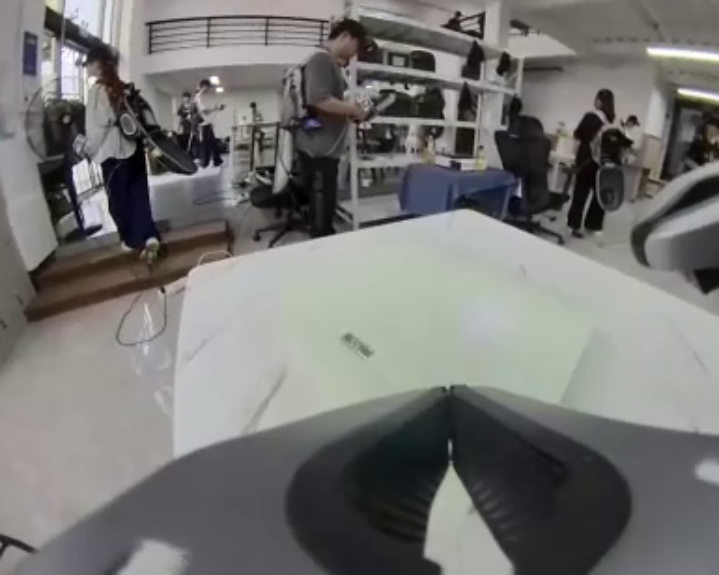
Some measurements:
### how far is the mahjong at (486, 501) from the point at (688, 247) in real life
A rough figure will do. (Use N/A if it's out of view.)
N/A

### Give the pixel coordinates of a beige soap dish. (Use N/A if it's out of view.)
N/A

